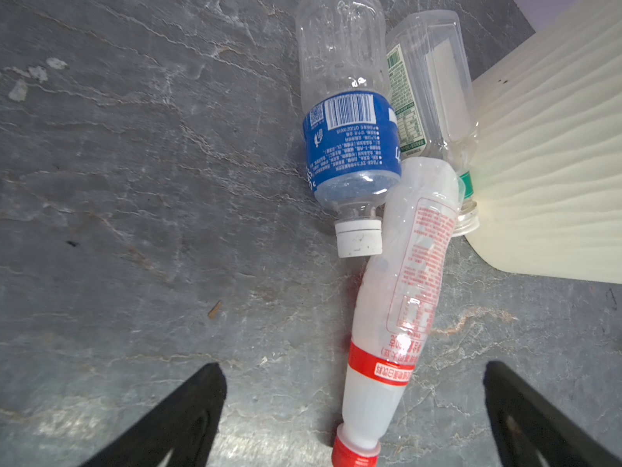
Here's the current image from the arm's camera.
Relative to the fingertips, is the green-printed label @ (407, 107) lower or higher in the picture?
Higher.
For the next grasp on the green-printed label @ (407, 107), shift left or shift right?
Right.
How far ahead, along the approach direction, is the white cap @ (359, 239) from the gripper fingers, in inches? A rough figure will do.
3 inches.
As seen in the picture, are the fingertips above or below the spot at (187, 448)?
Above.
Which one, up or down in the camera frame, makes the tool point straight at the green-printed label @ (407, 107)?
Up.
